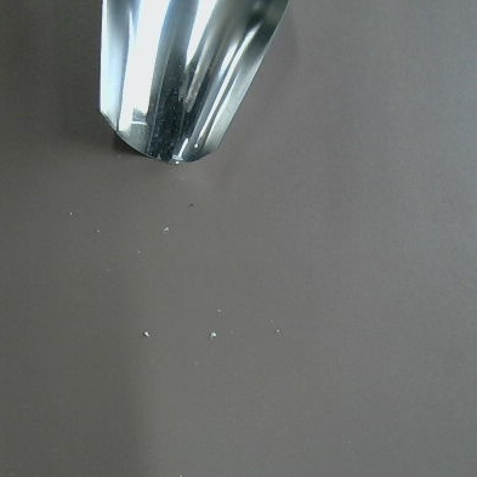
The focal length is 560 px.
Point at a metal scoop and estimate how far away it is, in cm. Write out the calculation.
Location: (183, 71)
Edges: (100, 80), (253, 80)
Size in the image = 253 - 100 = 153 px
Physical size ≈ 8.5 cm
Distance = focal length * physical size / size in the image = 560 * 8.5 / 153 = 31.1 cm
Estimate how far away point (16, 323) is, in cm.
33.3
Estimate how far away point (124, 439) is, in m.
0.337
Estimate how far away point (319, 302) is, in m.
0.332
